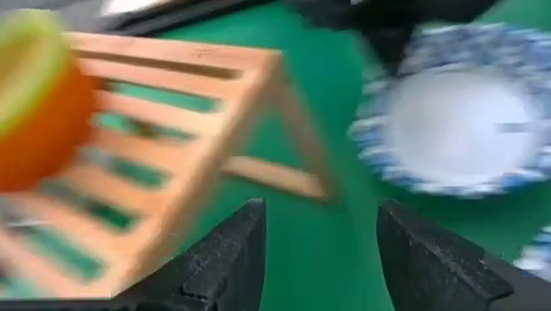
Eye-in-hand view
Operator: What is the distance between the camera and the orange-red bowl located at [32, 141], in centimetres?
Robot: Approx. 23.6 centimetres
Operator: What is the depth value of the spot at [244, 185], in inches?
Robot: Approx. 16.7 inches
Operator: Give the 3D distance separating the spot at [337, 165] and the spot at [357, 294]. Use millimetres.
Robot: Approx. 125 millimetres
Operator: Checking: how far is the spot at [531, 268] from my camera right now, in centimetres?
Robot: Approx. 24.9 centimetres
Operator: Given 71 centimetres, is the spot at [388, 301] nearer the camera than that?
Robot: Yes
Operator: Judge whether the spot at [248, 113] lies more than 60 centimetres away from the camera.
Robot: No
